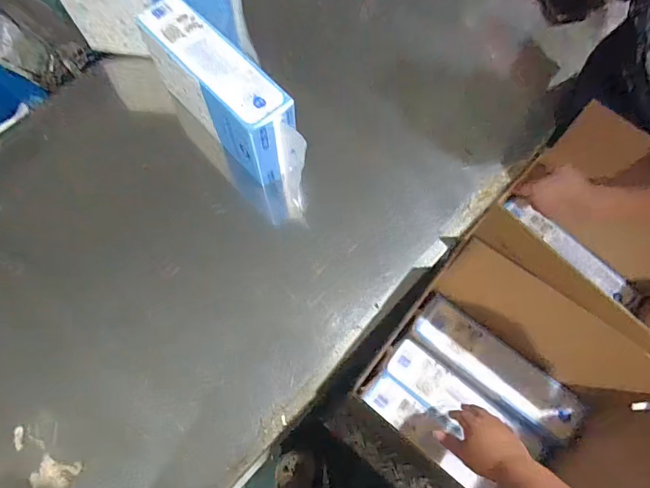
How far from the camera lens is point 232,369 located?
65.2 cm

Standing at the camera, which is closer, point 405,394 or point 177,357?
point 177,357

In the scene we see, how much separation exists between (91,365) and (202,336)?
7.03 inches

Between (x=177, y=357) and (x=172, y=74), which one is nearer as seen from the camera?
(x=177, y=357)

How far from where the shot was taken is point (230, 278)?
703 mm

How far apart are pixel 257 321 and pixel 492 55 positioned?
68.0cm

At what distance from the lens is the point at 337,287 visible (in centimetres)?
68.4

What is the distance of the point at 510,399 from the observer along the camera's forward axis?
0.708 m

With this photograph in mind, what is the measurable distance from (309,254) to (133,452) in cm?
41.4

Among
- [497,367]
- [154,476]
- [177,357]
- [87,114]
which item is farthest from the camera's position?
[87,114]

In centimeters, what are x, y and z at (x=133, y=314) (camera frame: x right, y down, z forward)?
(-32.4, 12.2, 67.3)

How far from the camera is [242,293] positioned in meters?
0.694

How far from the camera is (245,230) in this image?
0.723 m

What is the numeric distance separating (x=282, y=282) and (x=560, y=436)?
545mm

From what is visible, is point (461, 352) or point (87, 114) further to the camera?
point (87, 114)

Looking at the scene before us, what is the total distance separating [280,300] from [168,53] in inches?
17.10

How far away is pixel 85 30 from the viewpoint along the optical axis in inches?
32.35

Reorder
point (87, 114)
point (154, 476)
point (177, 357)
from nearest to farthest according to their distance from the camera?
point (154, 476)
point (177, 357)
point (87, 114)

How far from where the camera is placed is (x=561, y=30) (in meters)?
0.890

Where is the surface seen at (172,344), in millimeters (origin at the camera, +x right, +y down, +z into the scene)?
(-255, 170, 666)

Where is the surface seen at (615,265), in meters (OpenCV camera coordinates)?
(0.566, 0.047, 0.832)

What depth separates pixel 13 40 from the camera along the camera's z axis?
41.11 inches

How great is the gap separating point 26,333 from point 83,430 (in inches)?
9.69
